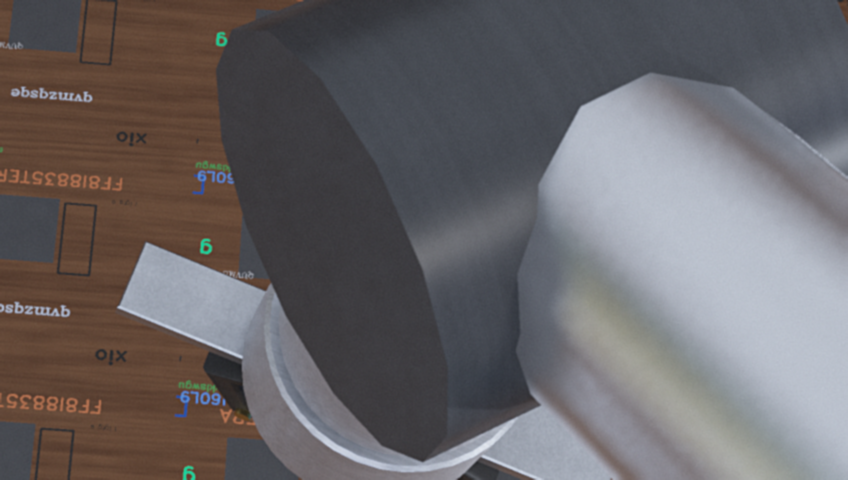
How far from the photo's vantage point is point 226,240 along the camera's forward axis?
2247 mm

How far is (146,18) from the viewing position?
235.2 cm

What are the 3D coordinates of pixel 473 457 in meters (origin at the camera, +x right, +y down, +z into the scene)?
(0.012, 0.052, 0.657)

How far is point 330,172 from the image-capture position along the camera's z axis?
50.0 cm

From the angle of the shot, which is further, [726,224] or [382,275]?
[382,275]

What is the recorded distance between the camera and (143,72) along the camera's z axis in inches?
91.45

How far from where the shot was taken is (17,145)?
7.452 ft

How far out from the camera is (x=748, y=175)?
472 millimetres

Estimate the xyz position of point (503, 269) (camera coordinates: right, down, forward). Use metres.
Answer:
(0.014, 0.005, 0.485)

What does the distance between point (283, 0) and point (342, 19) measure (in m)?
1.889

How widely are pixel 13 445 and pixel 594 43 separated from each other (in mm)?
1683

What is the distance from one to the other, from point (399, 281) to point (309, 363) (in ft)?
0.460

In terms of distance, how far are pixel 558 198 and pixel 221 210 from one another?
5.869 ft

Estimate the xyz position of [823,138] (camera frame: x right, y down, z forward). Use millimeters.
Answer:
(75, -19, 510)

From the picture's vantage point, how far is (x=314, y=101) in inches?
19.38

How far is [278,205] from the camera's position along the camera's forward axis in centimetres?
53.5

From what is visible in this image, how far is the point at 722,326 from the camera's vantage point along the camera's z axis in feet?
1.484

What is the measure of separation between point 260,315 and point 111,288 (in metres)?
1.562

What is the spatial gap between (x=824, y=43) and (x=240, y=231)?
1759mm

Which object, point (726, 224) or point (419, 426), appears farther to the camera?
point (419, 426)
